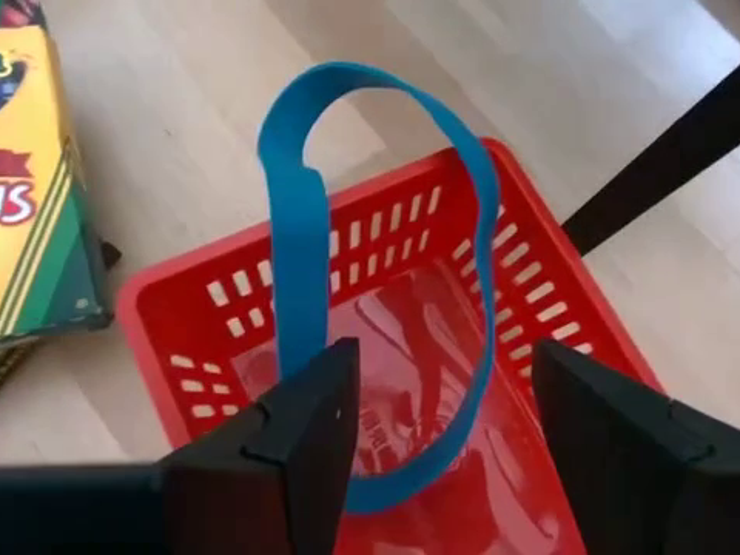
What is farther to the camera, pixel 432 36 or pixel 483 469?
pixel 432 36

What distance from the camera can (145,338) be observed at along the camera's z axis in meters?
0.119

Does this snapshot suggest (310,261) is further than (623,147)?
No

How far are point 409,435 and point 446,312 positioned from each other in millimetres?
47

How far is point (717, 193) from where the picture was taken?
0.232m

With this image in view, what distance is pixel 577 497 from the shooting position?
8.4 cm

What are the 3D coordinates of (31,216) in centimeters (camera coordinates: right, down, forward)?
(-9.6, -1.7, 14.8)

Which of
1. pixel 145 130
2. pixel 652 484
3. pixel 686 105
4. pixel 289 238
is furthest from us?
pixel 686 105

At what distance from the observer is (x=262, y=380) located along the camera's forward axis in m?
0.174

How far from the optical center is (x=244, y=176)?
197 millimetres

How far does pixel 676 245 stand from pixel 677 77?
95mm

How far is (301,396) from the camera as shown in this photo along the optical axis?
3.01 inches

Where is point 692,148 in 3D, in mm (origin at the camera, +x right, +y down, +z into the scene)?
(89, -35, 131)

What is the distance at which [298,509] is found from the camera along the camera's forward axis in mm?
64

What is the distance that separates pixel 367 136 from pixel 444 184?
6.9 cm

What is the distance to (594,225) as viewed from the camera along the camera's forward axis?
180 millimetres

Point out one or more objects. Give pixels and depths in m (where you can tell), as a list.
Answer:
- red tray (424, 386): 0.183 m
- blue band (378, 278)

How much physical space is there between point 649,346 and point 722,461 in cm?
16.6
